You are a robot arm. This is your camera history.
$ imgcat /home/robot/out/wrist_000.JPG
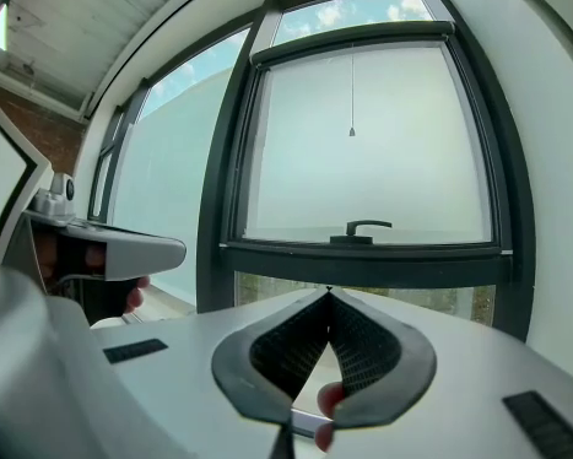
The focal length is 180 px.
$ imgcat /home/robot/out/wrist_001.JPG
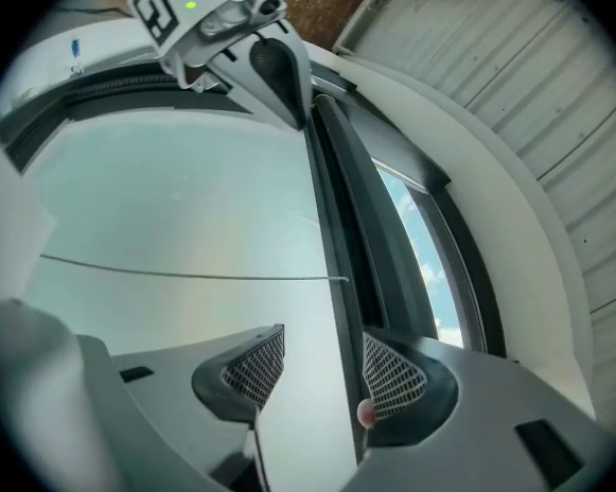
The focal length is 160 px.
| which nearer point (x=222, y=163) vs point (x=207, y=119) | point (x=222, y=163) |
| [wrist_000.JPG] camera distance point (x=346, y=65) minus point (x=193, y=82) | -49.0 centimetres |
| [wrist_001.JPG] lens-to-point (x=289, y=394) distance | 13.2 centimetres |
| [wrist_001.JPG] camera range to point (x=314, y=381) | 14.7 centimetres |
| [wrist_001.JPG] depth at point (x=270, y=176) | 25.8 centimetres |
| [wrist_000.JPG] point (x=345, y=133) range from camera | 52.7 centimetres |
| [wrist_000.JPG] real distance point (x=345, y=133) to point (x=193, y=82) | 119.6 centimetres |
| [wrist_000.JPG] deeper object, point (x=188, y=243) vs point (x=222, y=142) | point (x=188, y=243) |
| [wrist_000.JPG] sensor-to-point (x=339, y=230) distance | 53.1 centimetres |
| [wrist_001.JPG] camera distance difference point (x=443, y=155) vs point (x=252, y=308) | 44.5 centimetres |
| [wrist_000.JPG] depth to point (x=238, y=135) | 62.9 centimetres |
